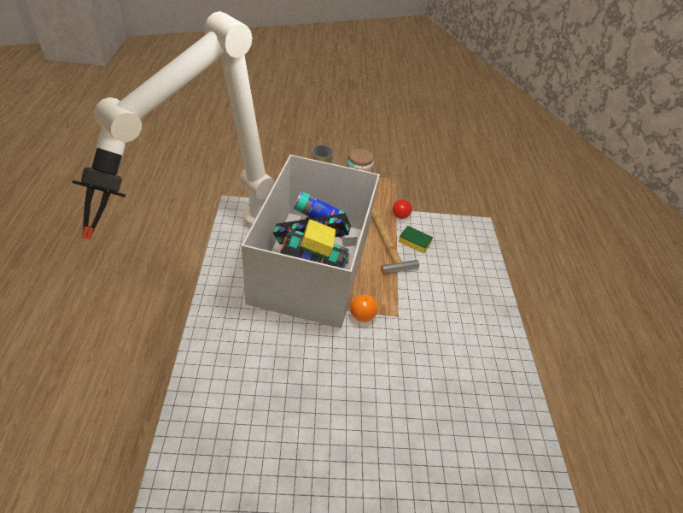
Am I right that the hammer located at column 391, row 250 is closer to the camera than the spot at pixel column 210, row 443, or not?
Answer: no
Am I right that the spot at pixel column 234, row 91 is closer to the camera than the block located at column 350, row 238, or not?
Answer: yes
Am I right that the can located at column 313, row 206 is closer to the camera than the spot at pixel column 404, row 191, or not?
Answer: yes
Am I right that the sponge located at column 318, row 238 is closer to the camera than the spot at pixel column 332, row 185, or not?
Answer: yes
